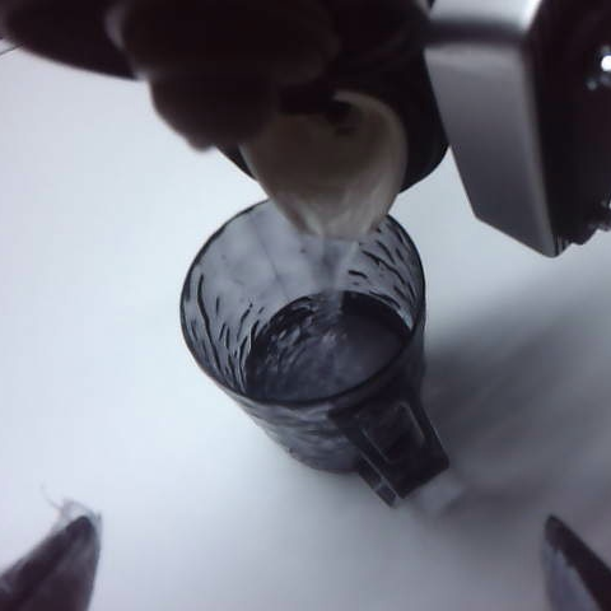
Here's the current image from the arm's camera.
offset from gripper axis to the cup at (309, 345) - 2 cm left, 6 cm down
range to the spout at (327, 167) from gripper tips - 8 cm
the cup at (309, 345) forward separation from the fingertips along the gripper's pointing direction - 15 cm
